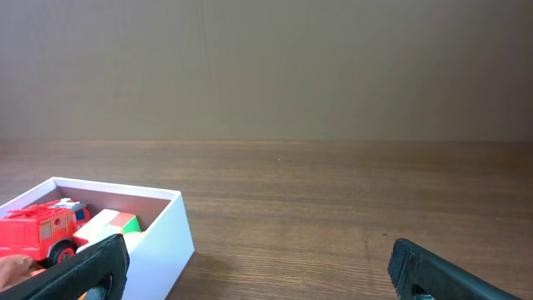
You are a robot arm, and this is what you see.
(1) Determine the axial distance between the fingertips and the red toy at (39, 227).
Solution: About 14.1 centimetres.
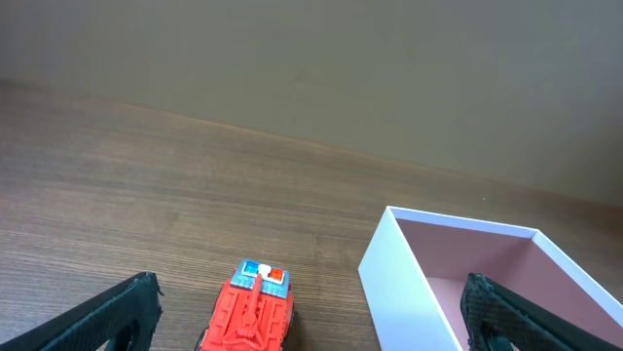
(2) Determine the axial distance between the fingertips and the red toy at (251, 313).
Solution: About 6.9 centimetres.
